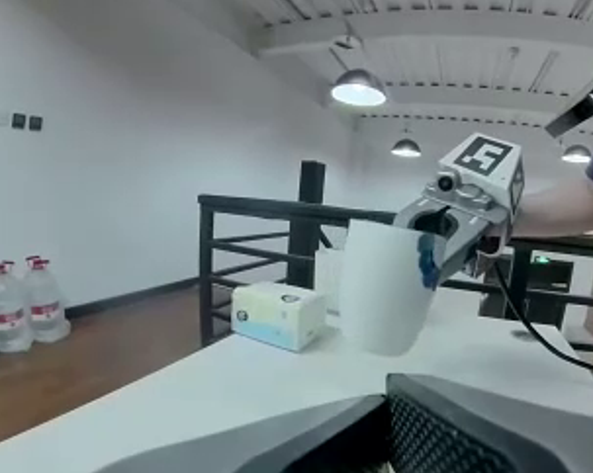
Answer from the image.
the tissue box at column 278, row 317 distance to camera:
0.5 metres.
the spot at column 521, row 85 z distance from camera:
2.4 metres.
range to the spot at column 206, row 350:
0.4 metres.
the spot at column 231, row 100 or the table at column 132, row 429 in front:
The table at column 132, row 429.
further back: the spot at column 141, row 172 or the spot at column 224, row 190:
The spot at column 224, row 190.
